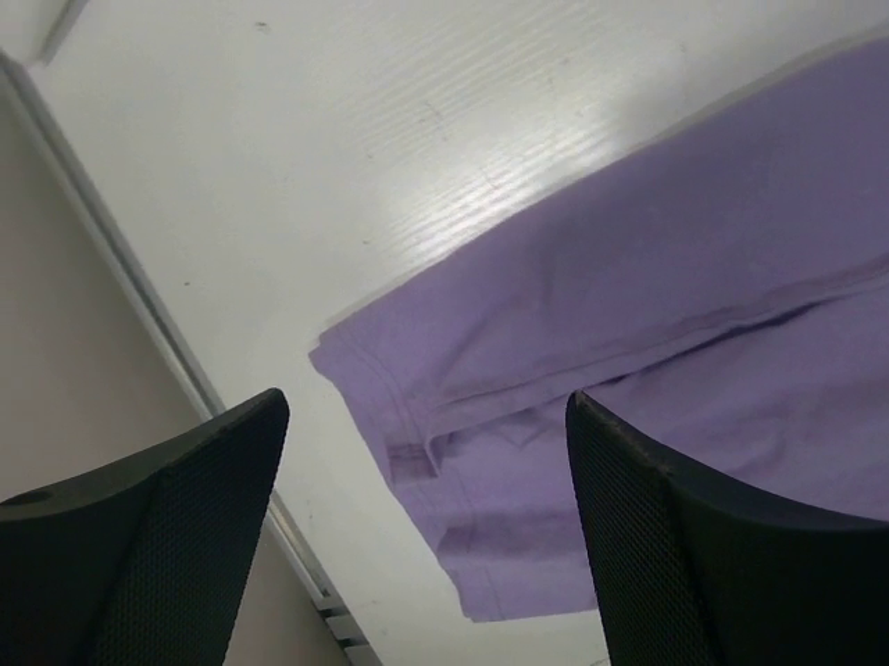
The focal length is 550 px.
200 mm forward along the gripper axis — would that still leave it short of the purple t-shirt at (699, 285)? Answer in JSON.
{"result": false}
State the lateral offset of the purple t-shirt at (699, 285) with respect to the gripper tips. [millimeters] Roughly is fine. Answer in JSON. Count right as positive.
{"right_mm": 118}
